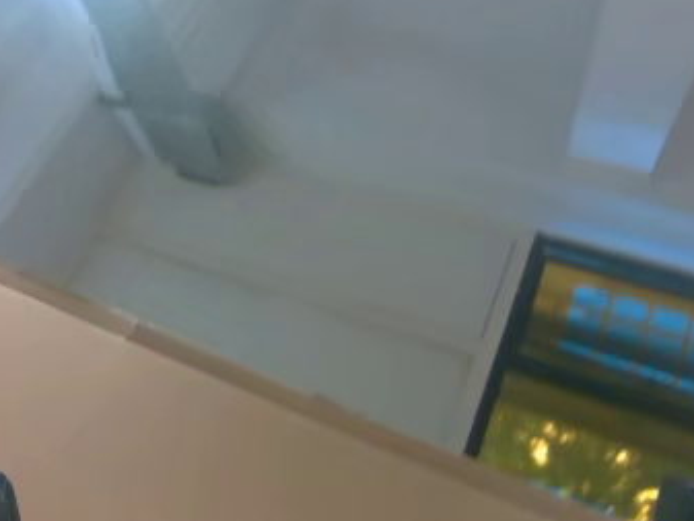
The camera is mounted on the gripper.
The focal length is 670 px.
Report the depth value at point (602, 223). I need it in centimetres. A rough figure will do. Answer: 260 cm.
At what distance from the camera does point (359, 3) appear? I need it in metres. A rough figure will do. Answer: 2.33 m.
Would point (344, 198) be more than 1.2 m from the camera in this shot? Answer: Yep.
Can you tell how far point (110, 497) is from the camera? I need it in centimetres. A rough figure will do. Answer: 85 cm.
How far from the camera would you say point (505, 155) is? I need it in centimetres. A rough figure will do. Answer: 255 cm.
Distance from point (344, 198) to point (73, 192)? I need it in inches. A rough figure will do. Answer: 45 in.
